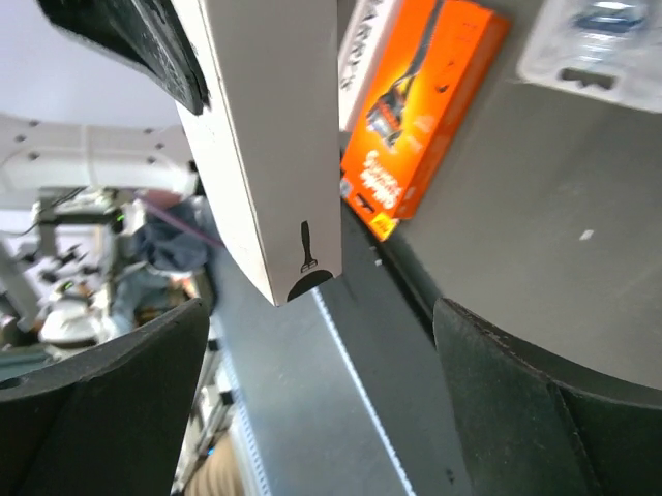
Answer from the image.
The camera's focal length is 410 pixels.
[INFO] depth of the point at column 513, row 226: 11.6 in
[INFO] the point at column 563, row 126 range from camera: 10.4 in
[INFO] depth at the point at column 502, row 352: 3.7 in
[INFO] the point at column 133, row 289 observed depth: 119.9 in
